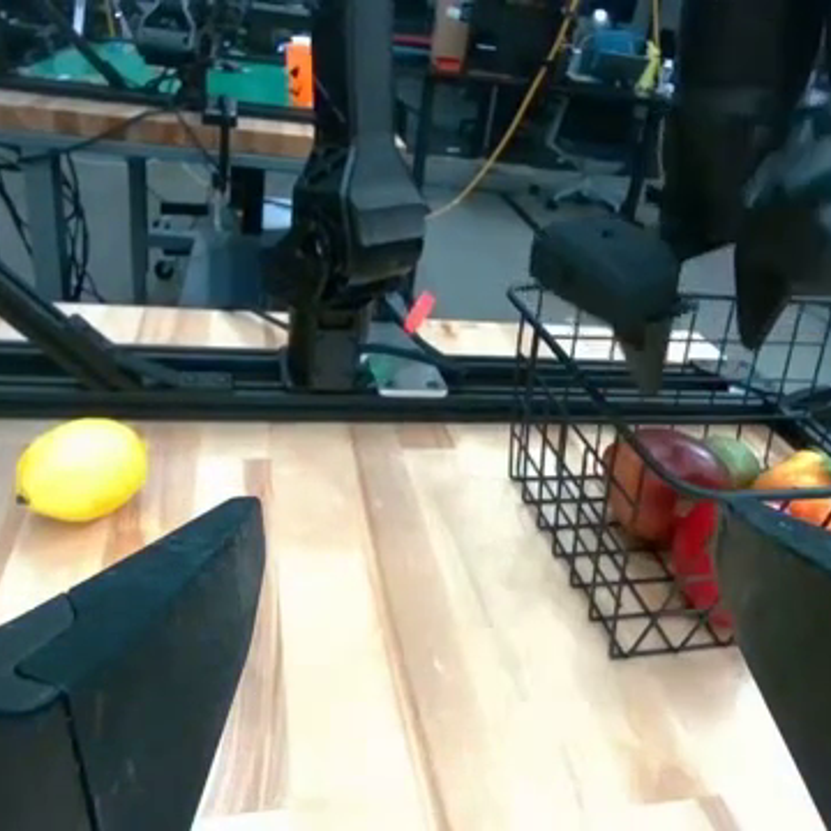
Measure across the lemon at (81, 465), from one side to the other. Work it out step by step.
Physical size ≈ 5.1 cm
Opposite edges: (81, 421), (81, 520)
Apparent size = 520 - 421 = 99 px
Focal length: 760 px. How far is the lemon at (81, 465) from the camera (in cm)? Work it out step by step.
Depth = focal length · physical size / apparent size = 760 · 5.1 / 99 = 39.2 cm
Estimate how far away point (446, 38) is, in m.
3.46
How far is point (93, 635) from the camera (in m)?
0.07
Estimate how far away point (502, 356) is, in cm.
60.9
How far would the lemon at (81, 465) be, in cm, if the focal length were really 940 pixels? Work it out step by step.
Depth = focal length · physical size / apparent size = 940 · 5.1 / 99 = 48.4 cm
